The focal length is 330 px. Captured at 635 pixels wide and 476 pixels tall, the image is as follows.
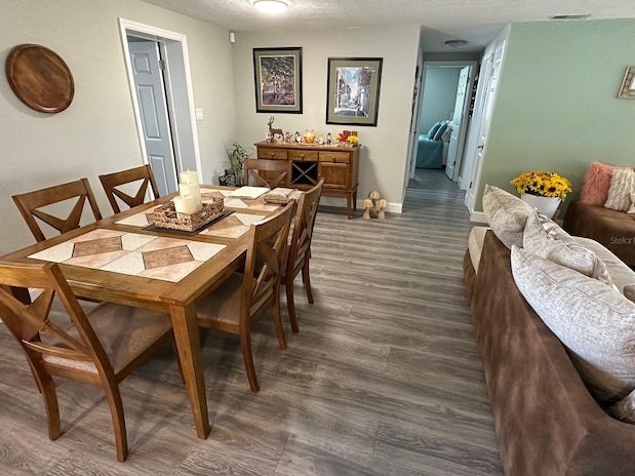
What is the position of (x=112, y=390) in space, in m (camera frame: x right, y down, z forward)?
(-0.78, 0.58, 1.28)

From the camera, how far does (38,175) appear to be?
2390mm

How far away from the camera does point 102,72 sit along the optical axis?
2.77 meters

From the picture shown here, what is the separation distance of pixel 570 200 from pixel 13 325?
16.1 ft

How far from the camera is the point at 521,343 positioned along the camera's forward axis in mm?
1244

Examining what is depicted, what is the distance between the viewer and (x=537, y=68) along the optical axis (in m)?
3.55

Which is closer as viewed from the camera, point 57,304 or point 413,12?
point 57,304

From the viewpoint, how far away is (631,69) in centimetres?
333

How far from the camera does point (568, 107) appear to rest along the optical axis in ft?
11.8

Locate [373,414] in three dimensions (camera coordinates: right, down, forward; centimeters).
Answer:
(27, 86, 161)

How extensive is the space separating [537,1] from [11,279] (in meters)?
3.80

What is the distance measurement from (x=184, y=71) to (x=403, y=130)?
8.71ft

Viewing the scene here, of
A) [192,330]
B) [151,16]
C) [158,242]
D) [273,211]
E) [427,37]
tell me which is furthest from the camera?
[427,37]

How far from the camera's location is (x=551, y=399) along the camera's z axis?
3.18ft

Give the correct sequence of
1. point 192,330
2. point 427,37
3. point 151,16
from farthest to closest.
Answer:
point 427,37, point 151,16, point 192,330

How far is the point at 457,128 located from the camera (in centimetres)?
652

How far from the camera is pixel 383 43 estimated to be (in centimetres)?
392

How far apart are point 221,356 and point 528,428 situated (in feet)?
5.04

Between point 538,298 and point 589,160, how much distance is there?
360 centimetres

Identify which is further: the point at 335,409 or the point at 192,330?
the point at 335,409

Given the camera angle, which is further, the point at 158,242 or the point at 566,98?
the point at 566,98

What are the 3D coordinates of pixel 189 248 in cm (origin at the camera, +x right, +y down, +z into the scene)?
(-59, 5, 154)

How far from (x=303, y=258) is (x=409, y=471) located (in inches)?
51.4
